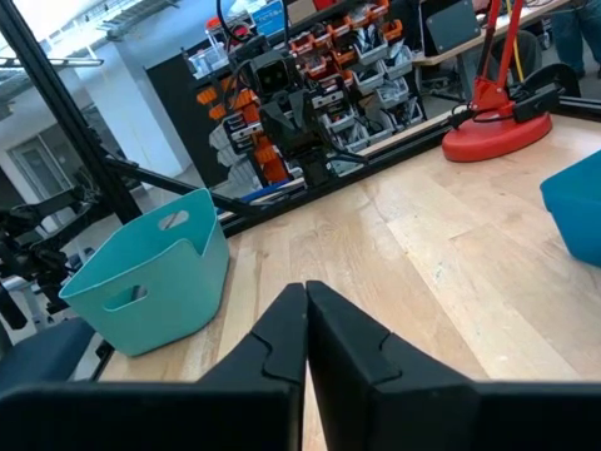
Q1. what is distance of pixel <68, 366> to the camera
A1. Roughly 132.7 cm from the viewpoint.

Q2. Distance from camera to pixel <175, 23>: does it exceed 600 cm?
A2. no

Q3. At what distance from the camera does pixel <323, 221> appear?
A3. It's 65.9 cm away.

